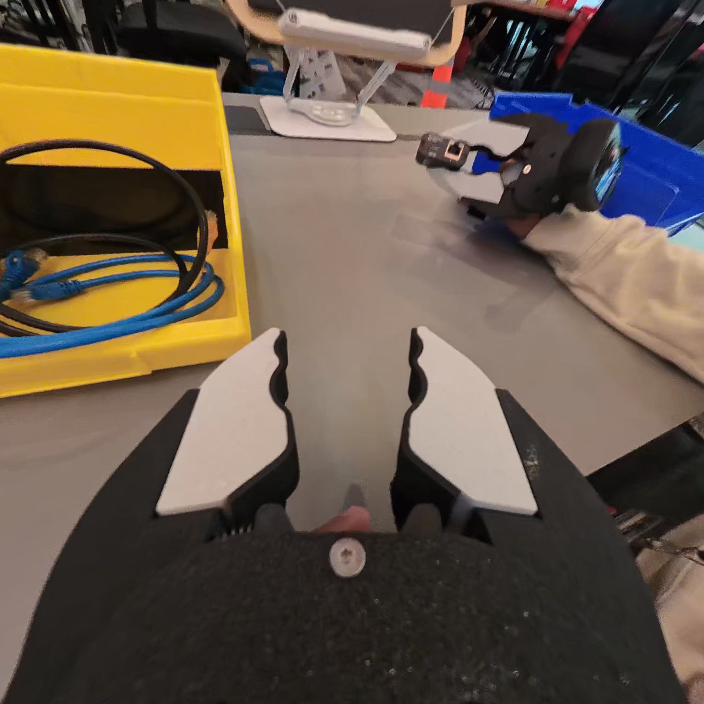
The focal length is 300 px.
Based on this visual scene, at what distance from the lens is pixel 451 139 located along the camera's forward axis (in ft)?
1.026

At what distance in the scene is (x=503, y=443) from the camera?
73 millimetres

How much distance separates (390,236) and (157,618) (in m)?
0.377

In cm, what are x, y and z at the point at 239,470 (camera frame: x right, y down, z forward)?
(-2.5, 2.7, 6.7)

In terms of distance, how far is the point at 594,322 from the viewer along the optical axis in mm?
331

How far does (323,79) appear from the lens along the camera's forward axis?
1972 mm

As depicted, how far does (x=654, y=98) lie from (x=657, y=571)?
14.060 ft

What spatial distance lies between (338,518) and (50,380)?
7.24 inches

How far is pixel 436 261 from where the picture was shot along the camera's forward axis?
34.9cm

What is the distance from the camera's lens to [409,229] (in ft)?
1.246

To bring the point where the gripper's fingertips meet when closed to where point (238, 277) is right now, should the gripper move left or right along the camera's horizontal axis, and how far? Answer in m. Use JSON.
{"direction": "left", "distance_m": 0.066}

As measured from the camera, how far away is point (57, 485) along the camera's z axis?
0.550 feet

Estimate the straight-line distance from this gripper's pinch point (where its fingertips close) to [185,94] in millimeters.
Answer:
334

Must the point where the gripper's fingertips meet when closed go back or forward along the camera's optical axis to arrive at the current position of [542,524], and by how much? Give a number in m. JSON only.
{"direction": "back", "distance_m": 0.086}

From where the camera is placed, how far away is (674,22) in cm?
199.3

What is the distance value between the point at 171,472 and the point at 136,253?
28.3cm

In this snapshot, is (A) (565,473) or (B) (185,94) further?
(B) (185,94)

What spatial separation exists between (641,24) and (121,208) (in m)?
3.366

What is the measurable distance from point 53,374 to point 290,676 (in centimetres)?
20.4

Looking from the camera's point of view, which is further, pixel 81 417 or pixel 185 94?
pixel 185 94

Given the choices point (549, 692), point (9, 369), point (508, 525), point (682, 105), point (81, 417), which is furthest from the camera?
point (682, 105)

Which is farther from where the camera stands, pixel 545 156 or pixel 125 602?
pixel 545 156

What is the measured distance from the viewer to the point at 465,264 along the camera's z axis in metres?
0.355

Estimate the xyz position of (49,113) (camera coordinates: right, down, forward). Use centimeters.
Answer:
(-28.2, -22.3, 27.6)

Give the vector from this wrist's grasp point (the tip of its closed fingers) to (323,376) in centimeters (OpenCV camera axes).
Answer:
(-2.1, 2.9, 9.3)

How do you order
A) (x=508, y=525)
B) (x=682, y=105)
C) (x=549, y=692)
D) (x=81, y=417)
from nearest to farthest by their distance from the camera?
(x=549, y=692), (x=508, y=525), (x=81, y=417), (x=682, y=105)

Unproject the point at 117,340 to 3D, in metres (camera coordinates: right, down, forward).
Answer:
(-0.130, -0.006, 0.164)
